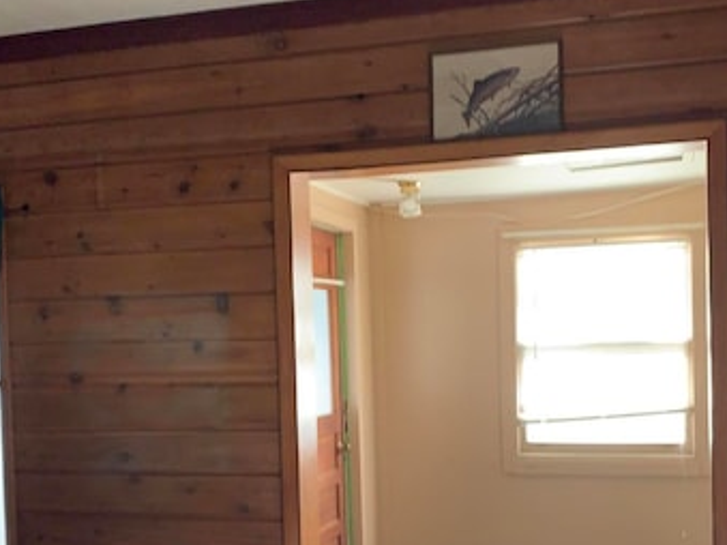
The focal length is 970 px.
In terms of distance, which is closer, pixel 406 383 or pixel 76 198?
pixel 76 198

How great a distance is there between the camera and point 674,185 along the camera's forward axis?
17.2ft

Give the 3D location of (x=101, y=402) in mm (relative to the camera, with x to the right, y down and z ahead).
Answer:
(-1046, 521, 3856)

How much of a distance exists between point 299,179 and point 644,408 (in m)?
2.67

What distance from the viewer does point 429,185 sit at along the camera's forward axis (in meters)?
5.04

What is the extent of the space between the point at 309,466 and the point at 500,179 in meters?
1.93

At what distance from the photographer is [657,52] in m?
3.29

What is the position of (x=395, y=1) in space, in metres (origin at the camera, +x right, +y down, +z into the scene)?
(0.12, -0.96, 3.54)

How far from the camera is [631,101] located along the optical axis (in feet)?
10.9

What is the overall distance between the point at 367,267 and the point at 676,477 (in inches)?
83.1

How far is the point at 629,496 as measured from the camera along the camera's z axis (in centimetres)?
522

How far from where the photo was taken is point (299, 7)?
12.0 ft

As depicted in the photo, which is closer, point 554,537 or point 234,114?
point 234,114

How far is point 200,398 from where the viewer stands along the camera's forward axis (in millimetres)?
3737

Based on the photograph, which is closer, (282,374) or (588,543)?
(282,374)

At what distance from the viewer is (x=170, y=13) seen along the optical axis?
3760 mm

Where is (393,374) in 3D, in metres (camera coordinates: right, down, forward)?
(0.18, 0.61, 5.71)

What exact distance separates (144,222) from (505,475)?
2.71 m

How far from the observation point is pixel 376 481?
5.65m

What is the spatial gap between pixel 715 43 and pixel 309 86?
1.42 meters

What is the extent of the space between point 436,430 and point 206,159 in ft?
8.24
